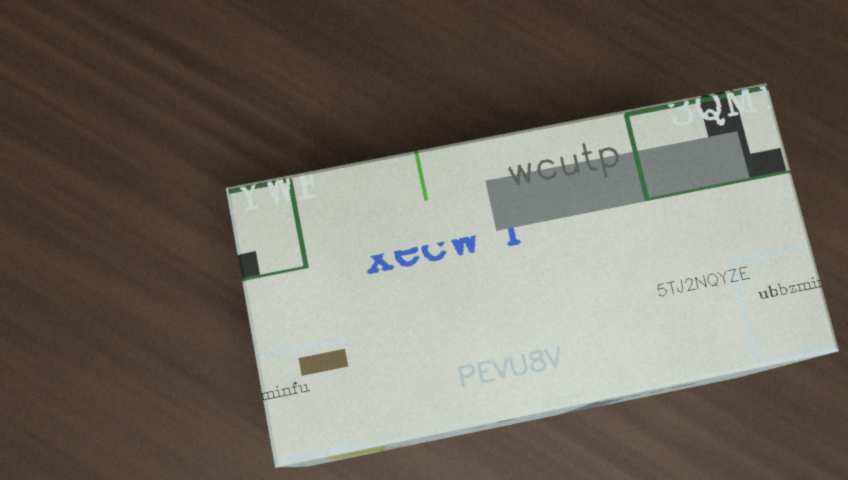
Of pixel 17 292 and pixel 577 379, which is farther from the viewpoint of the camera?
pixel 17 292

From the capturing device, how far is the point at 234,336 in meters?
0.317

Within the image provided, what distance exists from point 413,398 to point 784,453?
0.128m

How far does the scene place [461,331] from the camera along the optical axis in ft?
0.788

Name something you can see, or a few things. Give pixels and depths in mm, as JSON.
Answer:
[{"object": "box", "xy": [525, 276], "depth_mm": 243}]

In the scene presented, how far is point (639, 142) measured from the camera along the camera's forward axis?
0.815 ft

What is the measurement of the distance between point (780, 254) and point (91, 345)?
183 millimetres

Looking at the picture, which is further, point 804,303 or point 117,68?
point 117,68

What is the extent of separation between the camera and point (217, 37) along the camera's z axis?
0.334 m

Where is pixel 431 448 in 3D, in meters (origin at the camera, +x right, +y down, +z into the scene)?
(0.002, 0.056, 0.312)

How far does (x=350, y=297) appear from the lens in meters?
0.241

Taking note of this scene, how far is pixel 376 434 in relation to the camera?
23.6 centimetres

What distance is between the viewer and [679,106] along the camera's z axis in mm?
250

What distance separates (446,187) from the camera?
246 millimetres

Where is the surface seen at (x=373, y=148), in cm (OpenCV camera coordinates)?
(-1.4, -2.6, 32.8)

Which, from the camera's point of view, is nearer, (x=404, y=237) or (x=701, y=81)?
(x=404, y=237)

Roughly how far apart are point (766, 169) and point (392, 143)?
4.57 inches

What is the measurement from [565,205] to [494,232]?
16mm
